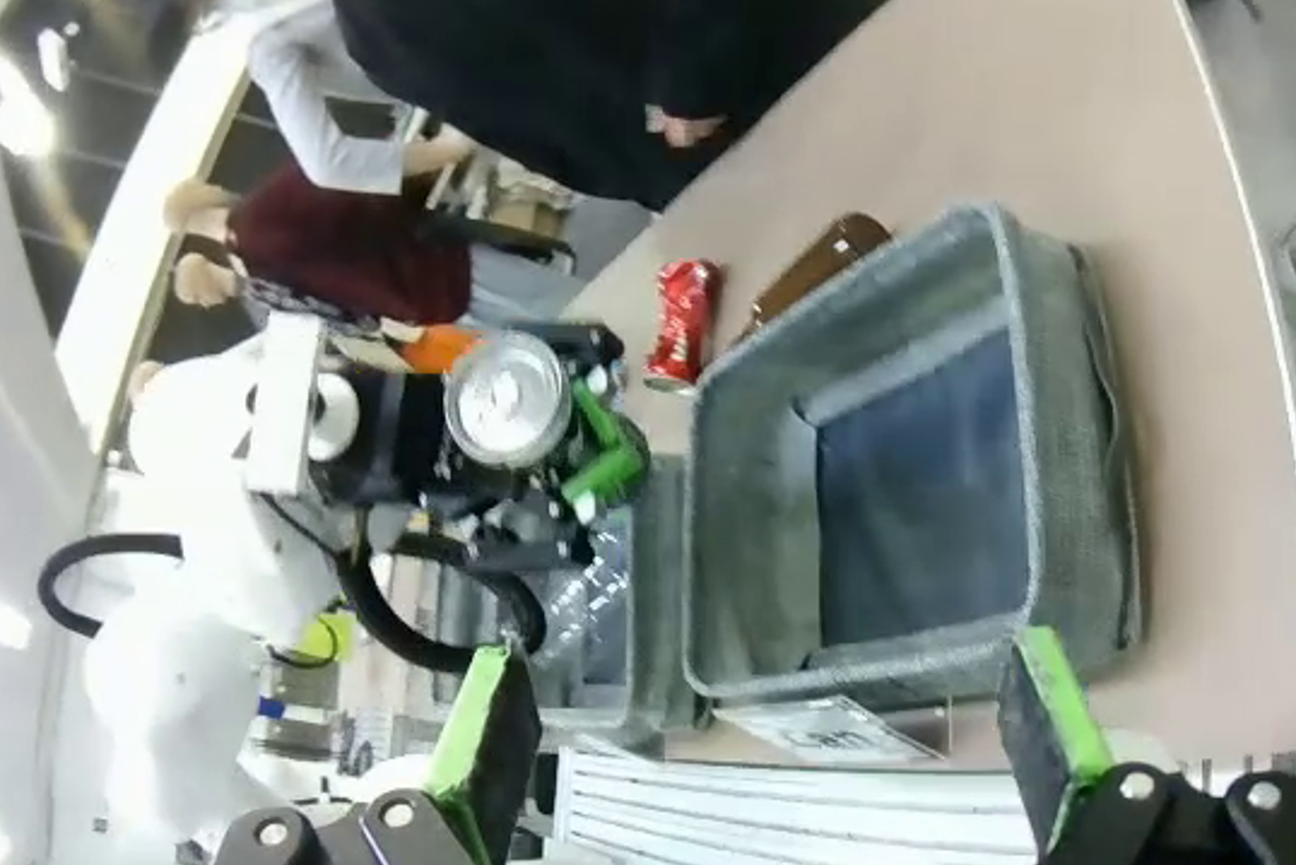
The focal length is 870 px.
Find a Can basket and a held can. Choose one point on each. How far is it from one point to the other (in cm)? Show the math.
Can basket: at (911, 487), depth ≈ 51.9 cm
Held can: at (507, 401), depth ≈ 36.4 cm
Difference across the image ≈ 20.9 cm
Depth difference = 51.9 - 36.4 = 15.5 cm
Total distance = sqrt(difference across the image^2 + depth difference^2) = sqrt(20.9^2 + 15.5^2) = 26.0 cm
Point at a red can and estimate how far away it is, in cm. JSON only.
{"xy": [687, 324], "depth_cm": 79.1}
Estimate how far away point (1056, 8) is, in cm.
50.1
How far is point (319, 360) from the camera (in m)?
0.354
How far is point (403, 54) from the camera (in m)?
0.789
